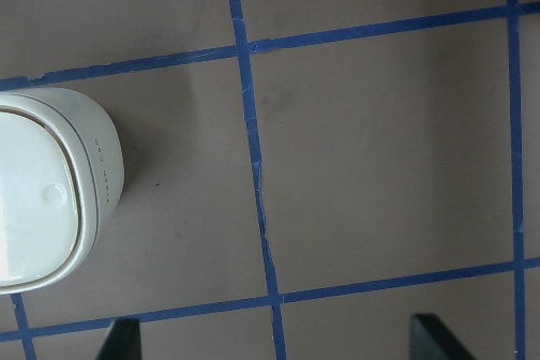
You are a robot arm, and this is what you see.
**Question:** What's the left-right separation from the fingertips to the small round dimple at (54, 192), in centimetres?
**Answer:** 13 centimetres left

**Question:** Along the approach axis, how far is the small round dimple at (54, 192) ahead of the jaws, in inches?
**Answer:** 6 inches

